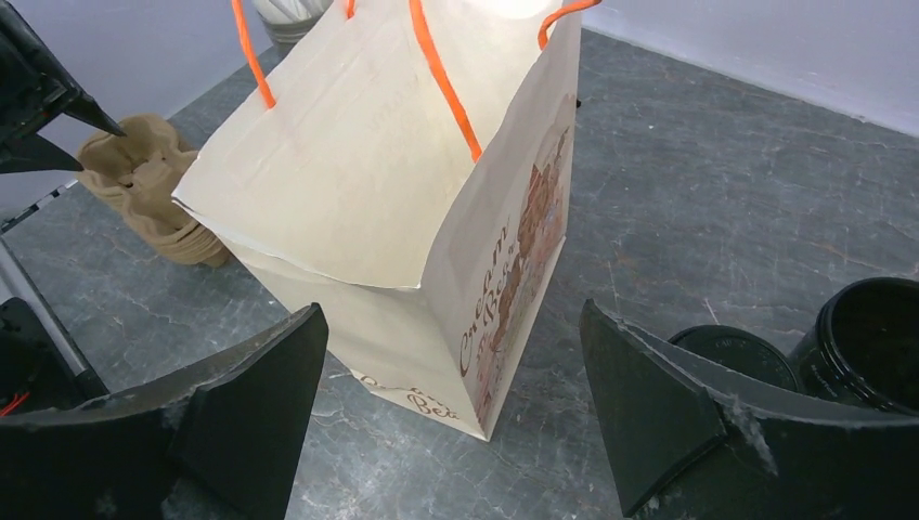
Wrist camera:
- the black cup seen at (843, 378) lateral side relative to the gripper: right
- jaw tips to the bag seen at (377, 189) forward along the gripper's pointing direction: 167 mm
- the black cup seen at (843, 378) along-axis offset from the fingertips: 39 mm
- lateral move to align with the bag seen at (377, 189): 55 mm to the left
